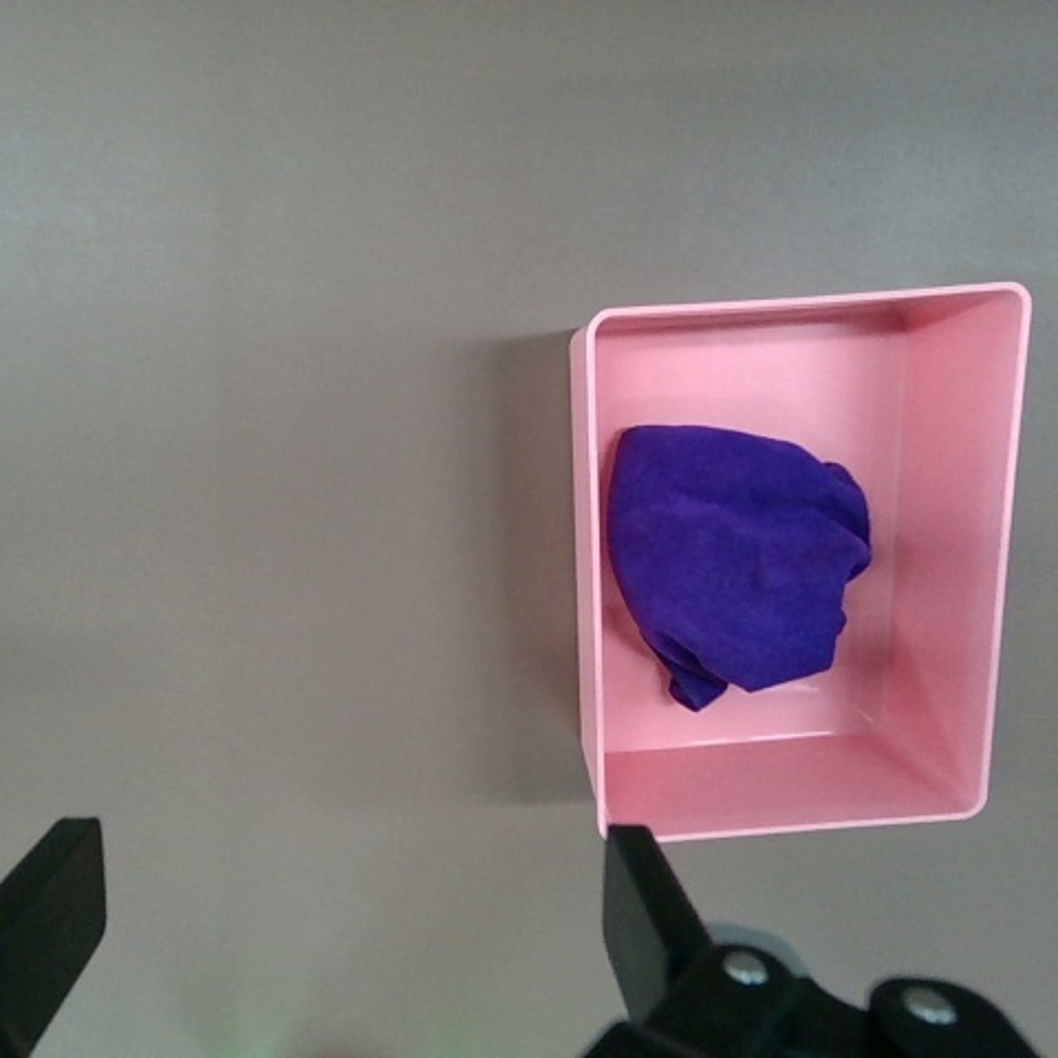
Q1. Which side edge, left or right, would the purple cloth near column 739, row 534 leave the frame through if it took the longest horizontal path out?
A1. left

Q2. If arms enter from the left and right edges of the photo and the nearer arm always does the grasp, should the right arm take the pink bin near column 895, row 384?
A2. yes

